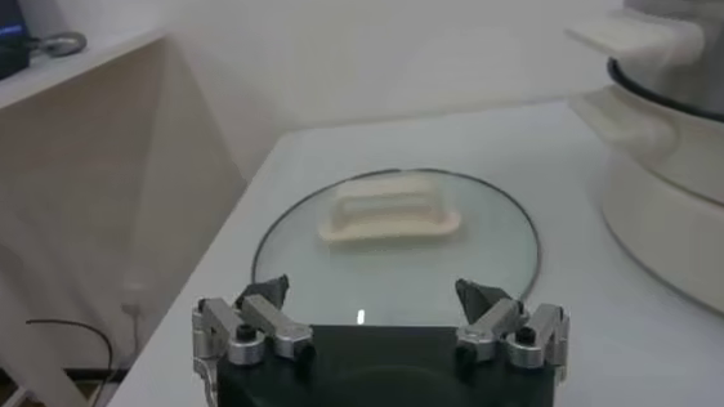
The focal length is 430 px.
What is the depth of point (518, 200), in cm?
45.8
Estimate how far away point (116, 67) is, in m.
0.748
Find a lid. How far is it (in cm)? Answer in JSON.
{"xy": [376, 280], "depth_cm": 39.3}
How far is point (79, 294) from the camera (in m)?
1.082
